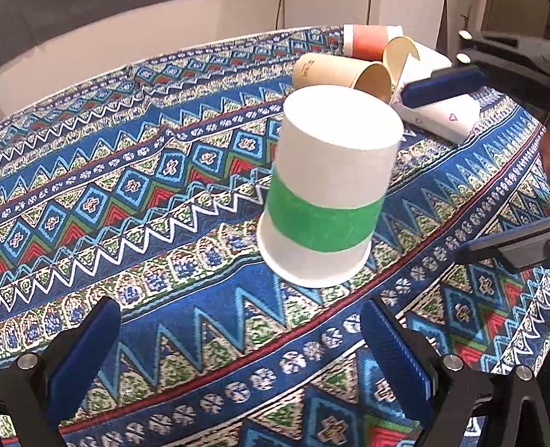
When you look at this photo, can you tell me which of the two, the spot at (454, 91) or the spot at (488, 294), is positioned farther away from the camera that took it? Measured from the camera, the farther of the spot at (454, 91) and the spot at (488, 294) is the spot at (488, 294).
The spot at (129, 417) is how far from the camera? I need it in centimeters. The spot at (129, 417) appears at a camera distance of 11.2cm.
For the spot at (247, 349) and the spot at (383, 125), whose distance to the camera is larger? From the camera's viewpoint, the farther of the spot at (247, 349) and the spot at (383, 125) is the spot at (247, 349).
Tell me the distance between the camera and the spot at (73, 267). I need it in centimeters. The camera sees the spot at (73, 267) at a depth of 16.2cm.
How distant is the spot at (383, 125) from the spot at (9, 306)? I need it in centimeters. Straight-line distance, the spot at (9, 306) to the spot at (383, 125): 24.7cm.
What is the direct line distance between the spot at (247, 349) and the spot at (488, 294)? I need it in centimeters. Measured point to point, the spot at (247, 349) and the spot at (488, 294) are 16.9cm apart.
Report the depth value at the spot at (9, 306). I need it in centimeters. The distance from the camera to the spot at (9, 306) comes out to 13.6cm.
